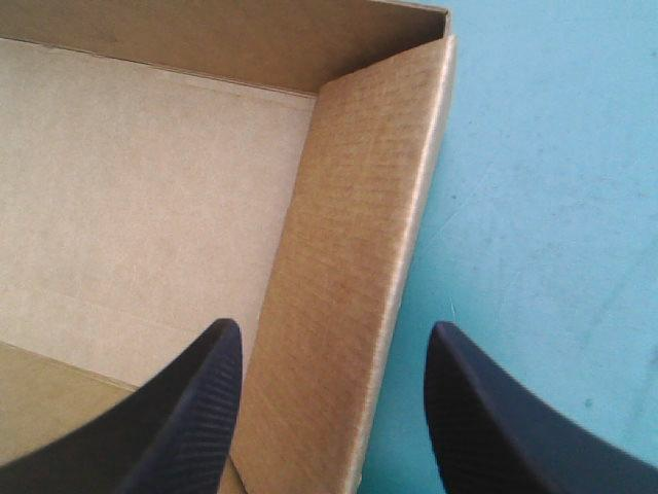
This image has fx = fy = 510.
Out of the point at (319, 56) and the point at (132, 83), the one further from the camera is the point at (132, 83).
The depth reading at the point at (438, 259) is 25.7cm.
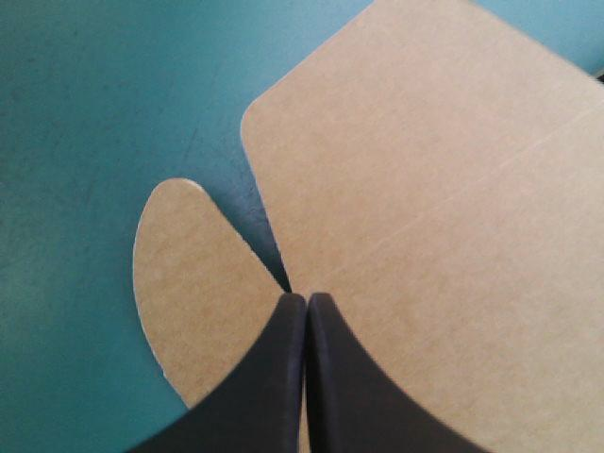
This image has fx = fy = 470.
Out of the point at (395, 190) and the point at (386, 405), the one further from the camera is the point at (395, 190).
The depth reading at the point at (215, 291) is 29.1cm.
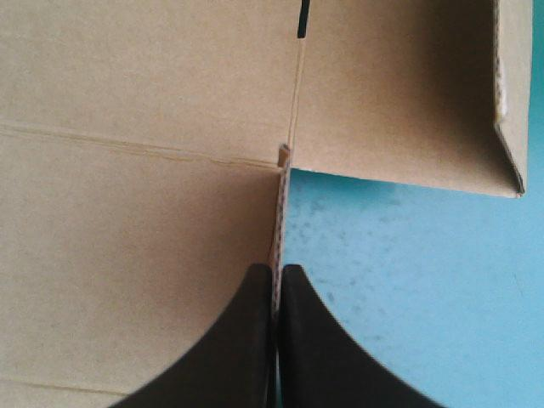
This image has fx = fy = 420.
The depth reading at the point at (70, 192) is 19.4cm.
